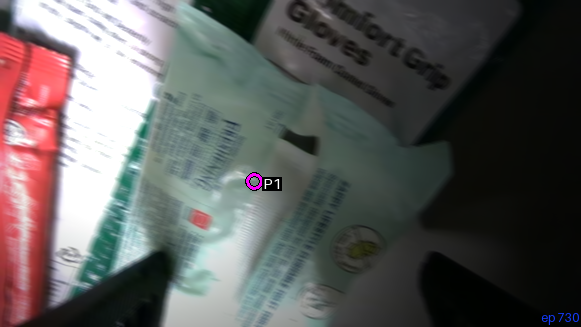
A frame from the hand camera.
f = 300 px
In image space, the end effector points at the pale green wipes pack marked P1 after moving up.
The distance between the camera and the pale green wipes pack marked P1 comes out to 3.0 inches.
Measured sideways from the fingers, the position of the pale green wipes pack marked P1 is 0.3 inches left.
